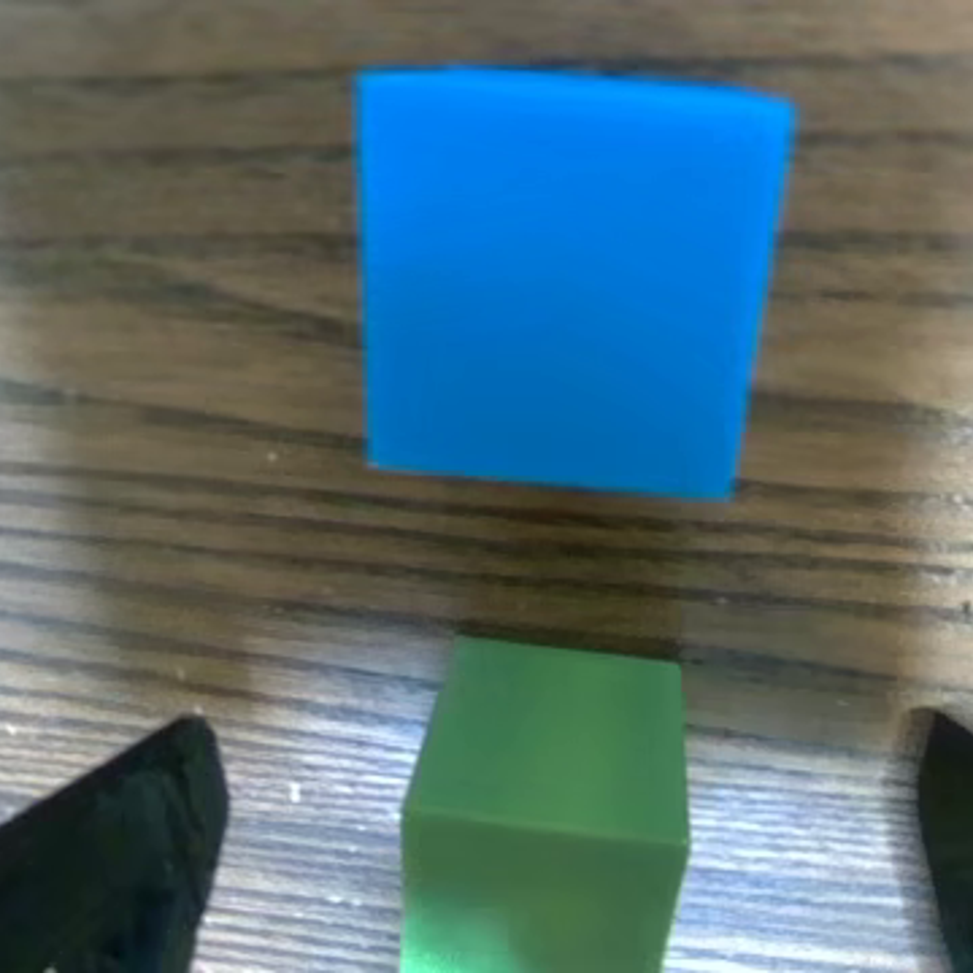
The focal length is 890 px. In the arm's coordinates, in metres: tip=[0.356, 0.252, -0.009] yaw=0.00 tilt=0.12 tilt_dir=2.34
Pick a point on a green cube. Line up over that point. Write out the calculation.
Green cube: pixel (550, 795)
Spot straight below the gripper: (550, 767)
Offset right in the picture ≈ 0.001 m
Offset up in the picture ≈ 0.010 m (measured in the arm's xy plane; from this camera angle, the point appears below the landing spot)
Picture right, in the arm's axes = (cos(yaw), sin(yaw)) = (cos(0.00), sin(0.00)) = (1.000, 0.000)
Picture up, in the arm's axes = (-sin(yaw), cos(yaw)) = (0.000, 1.000)
Move = offset right × picture right + offset up × picture up = 0.001 × (1.000, 0.000) + 0.010 × (0.000, 1.000) = (0.001, 0.010) m
Target = tip + move = (0.356, 0.252) + (0.001, 0.010) = (0.357, 0.262) m
Length of the move = √(0.001² + 0.010²) = 0.010 m
Lined up before the move (within 0.02 m)? 0.010 < 0.02, so yes
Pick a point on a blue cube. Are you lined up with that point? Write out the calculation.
Blue cube: pixel (574, 285)
Spot straight below the gripper: (550, 767)
Offset right in the picture ≈ 0.002 m
Offset up in the picture ≈ 0.057 m
Picture right, in the arm's axes = (cos(yaw), sin(yaw)) = (cos(0.00), sin(0.00)) = (1.000, 0.000)
Picture up, in the arm's axes = (-sin(yaw), cos(yaw)) = (0.000, 1.000)
Move = offset right × picture right + offset up × picture up = 0.002 × (1.000, 0.000) + 0.057 × (0.000, 1.000) = (0.002, 0.057) m
Target = tip + move = (0.356, 0.252) + (0.002, 0.057) = (0.358, 0.309) m
Length of the move = √(0.002² + 0.057²) = 0.057 m
Lined up (within 0.02 m)? 0.057 ≥ 0.02, so no
